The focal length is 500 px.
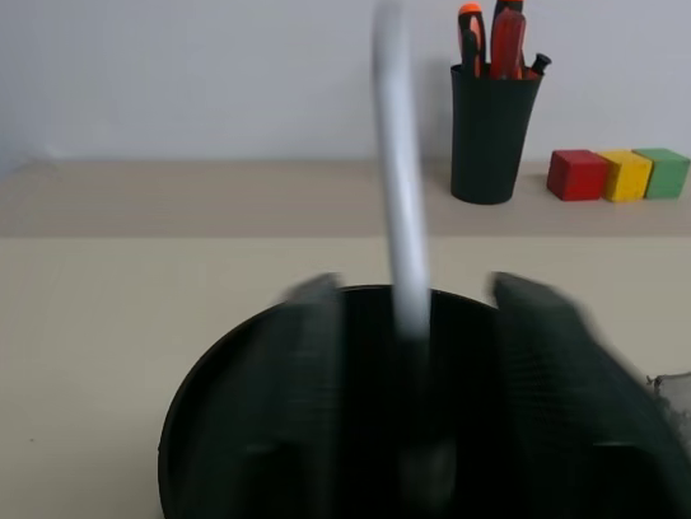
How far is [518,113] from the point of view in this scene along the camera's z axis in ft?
1.450

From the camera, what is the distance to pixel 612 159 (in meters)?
0.483

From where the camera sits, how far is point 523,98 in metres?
0.434

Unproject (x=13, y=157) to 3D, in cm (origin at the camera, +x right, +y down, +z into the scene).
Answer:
(-39.9, -12.4, 61.7)

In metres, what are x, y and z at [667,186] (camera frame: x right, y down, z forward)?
(0.328, -0.075, 0.492)

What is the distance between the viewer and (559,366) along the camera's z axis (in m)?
0.069

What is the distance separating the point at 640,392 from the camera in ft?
0.217

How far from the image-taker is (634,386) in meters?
0.066

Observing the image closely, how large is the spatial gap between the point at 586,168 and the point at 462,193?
124 mm

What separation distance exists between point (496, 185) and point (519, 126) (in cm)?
5.9

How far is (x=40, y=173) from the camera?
0.558m

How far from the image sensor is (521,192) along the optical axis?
1.689ft

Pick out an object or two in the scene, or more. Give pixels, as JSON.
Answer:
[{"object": "cup", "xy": [214, 379]}, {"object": "white marker", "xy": [398, 168]}]

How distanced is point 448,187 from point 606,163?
15.6 cm
